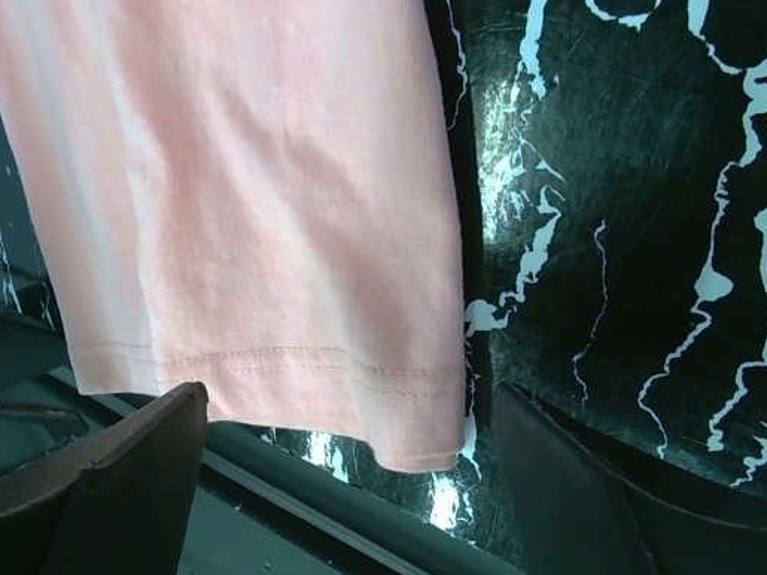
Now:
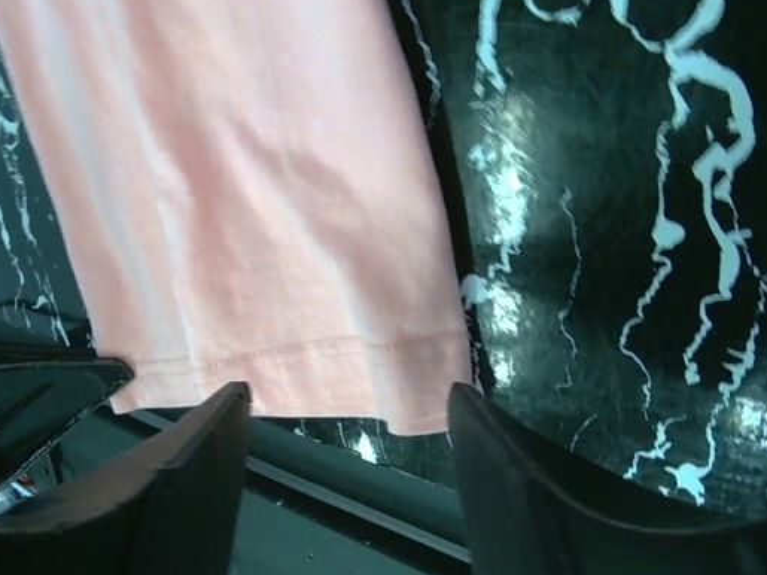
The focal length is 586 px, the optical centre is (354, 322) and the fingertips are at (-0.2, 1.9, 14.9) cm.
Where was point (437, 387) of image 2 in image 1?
[430, 426]
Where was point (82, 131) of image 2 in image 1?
[49, 80]
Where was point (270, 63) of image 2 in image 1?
[273, 30]
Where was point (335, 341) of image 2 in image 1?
[317, 352]
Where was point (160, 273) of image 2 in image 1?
[125, 251]
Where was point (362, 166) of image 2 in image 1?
[369, 162]
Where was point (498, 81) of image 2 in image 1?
[538, 85]
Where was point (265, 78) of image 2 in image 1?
[266, 46]
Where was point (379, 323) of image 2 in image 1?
[372, 343]
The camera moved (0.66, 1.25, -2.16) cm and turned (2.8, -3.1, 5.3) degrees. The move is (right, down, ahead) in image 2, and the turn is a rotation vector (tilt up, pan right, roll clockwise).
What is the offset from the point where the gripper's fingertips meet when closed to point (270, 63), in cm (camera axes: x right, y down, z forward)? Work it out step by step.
Match in image 1: (273, 30)
Lens distortion: small
Without the rotation = (273, 30) rotated by (-2.8, 3.1, -5.3) degrees = (282, 74)
Shift in x = 282 - 270 = 12 px
Pixels from centre = 282 - 354 = -72 px
Depth = (focal length * move right - pixels from centre * move ahead) / shift = (586 * 0.66 - (-72) * (-2.16)) / 12 = (386.76 - 155.52) / 12 = 231.24 / 12 = 19.3 cm
Right of the camera = (x - centre x) * depth / focal length = (270 - 354) * 19.3 / 586 = -2.8 cm
Down from the camera = (y - centre y) * depth / focal length = (63 - 322) * 19.3 / 586 = -8.5 cm
Offset = (right, down, depth) - fingertips = (-2.8, -8.5, 19.3) - (-0.2, 1.9, 14.9) = (-2.6, -10.4, 4.4) cm
Between the fingers? no
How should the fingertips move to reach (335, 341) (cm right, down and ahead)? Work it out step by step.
Match in image 1: (317, 352)
Lens distortion: small
Without the rotation = (317, 352) rotated by (-2.8, 3.1, -5.3) degrees = (353, 383)
Shift in y = 383 - 341 = 42 px
Pixels from centre = 383 - 322 = 61 px
Depth = (focal length * move down - pixels from centre * move ahead) / shift = (586 * 1.25 - 61 * (-2.16)) / 42 = (732.5 - (-131.76)) / 42 = 864.26 / 42 = 20.6 cm
Right of the camera = (x - centre x) * depth / focal length = (335 - 354) * 20.6 / 586 = -0.7 cm
Down from the camera = (y - centre y) * depth / focal length = (341 - 322) * 20.6 / 586 = 0.7 cm
Offset = (right, down, depth) - fingertips = (-0.7, 0.7, 20.6) - (-0.2, 1.9, 14.9) = (-0.5, -1.2, 5.7) cm
Between the fingers? no
